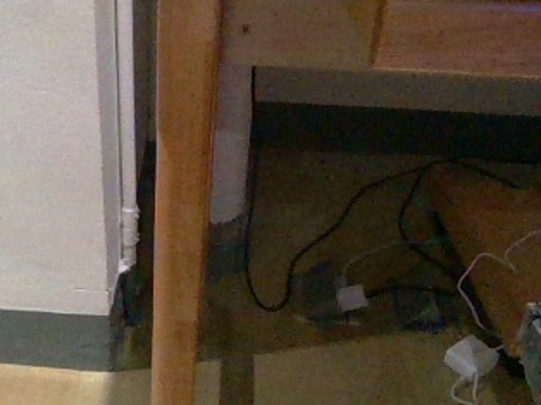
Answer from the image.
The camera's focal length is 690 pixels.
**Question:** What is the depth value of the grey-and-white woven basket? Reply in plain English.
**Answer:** This image doesn't seem to have a grey-and-white woven basket in it.

**Question:** Is point (438, 245) out past 100 in from the camera? Write 1 for yes and 0 for no.
**Answer:** 0

